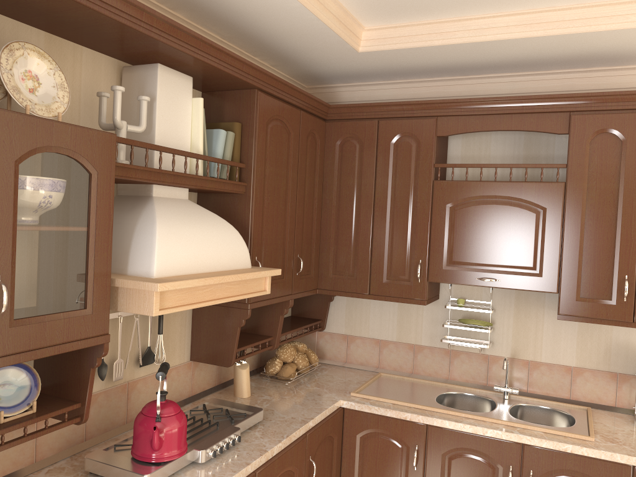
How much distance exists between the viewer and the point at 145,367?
225 cm

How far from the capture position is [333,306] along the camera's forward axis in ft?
10.9

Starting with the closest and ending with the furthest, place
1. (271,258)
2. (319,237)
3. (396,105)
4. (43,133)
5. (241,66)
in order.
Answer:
1. (43,133)
2. (241,66)
3. (271,258)
4. (396,105)
5. (319,237)

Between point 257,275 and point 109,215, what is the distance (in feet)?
2.16

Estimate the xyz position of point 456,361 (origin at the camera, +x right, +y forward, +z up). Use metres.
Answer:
(0.75, 3.00, -0.67)

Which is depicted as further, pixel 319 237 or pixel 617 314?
pixel 319 237

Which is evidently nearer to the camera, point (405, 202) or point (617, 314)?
point (617, 314)

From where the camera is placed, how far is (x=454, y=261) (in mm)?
2715

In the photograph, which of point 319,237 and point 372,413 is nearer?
point 372,413

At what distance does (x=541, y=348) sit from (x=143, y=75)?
2282 mm

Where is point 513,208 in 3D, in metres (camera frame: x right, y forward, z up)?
(0.92, 2.60, 0.14)

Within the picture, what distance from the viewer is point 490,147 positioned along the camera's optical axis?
9.61 ft

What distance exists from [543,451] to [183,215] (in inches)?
68.4

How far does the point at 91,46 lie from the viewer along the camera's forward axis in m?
1.87

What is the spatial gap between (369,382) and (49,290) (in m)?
1.87

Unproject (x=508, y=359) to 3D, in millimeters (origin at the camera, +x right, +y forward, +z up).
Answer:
(952, 2745, -602)

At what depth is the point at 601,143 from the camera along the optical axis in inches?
96.4

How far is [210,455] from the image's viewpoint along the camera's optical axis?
1.88 meters

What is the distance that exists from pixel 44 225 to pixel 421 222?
1.82 metres

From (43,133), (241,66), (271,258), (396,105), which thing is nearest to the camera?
(43,133)

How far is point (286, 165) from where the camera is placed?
2623mm

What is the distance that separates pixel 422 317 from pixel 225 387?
1.14m

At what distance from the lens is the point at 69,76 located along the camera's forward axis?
183 cm
